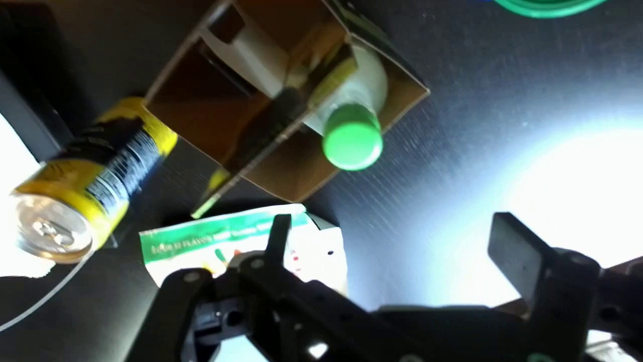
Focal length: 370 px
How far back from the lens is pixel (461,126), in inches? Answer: 13.5 inches.
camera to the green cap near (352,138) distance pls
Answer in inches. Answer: 6.3 inches.
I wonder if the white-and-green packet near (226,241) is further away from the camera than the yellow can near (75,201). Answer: Yep.
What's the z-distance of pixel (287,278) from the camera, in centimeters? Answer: 10.5 centimeters.
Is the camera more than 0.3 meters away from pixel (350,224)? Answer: Yep.
